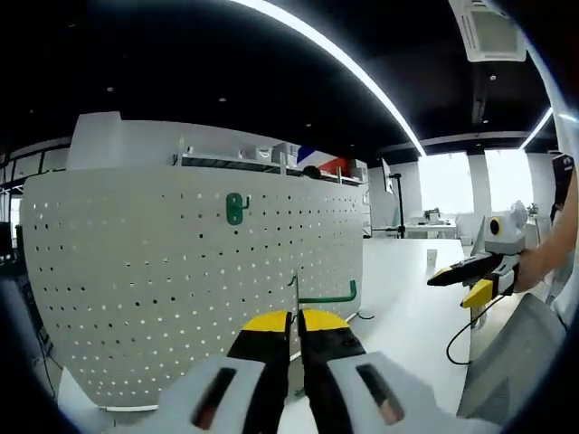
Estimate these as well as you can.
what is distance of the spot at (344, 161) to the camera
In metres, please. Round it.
I'd estimate 4.7 m.

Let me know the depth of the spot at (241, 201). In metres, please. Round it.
0.3 m from the camera.

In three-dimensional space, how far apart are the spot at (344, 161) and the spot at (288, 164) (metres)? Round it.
Close to 2.4 m.

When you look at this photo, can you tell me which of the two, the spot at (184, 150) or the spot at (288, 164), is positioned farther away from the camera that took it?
I'd go with the spot at (288, 164).

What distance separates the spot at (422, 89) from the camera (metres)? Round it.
It's 2.0 m away.

